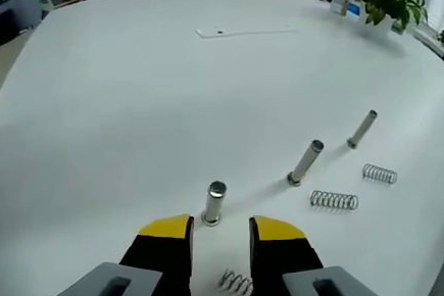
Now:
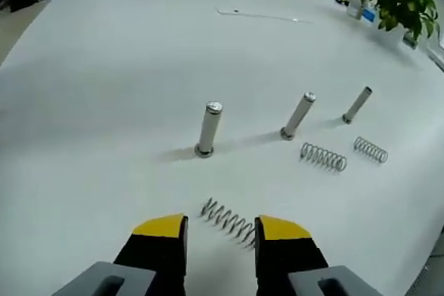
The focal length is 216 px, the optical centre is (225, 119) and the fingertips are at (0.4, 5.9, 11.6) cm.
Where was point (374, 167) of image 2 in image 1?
[383, 191]
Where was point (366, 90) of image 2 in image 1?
[371, 114]
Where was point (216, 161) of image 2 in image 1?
[226, 227]
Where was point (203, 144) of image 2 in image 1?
[210, 213]
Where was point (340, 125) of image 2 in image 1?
[346, 152]
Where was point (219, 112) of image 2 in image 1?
[222, 196]
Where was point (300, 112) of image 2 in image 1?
[308, 161]
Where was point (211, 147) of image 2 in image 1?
[219, 215]
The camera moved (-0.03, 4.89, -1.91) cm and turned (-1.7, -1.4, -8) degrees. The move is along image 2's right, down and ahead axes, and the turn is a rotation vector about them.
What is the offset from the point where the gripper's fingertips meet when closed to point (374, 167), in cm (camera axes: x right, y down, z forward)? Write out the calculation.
In image 1: (383, 191)
Lens distortion: too large to triangulate
Estimated depth ≈ 22.0 cm
Right of the camera ≈ 18.7 cm
Down from the camera ≈ 6.1 cm
From the fingertips = (right, down, depth) − fingertips = (18.7, 6.1, 22.0) − (0.4, 5.9, 11.6) = (18.3, 0.2, 10.4) cm
Would closing now pinch that exact spot? no
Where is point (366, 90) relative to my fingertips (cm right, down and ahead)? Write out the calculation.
In image 1: (371, 114)
Lens distortion: too large to triangulate
Estimated depth ≈ 22.8 cm
Right of the camera ≈ 17.8 cm
Down from the camera ≈ -3.7 cm
From the fingertips = (right, down, depth) − fingertips = (17.8, -3.7, 22.8) − (0.4, 5.9, 11.6) = (17.4, -9.6, 11.2) cm
Would closing now pinch that exact spot? no
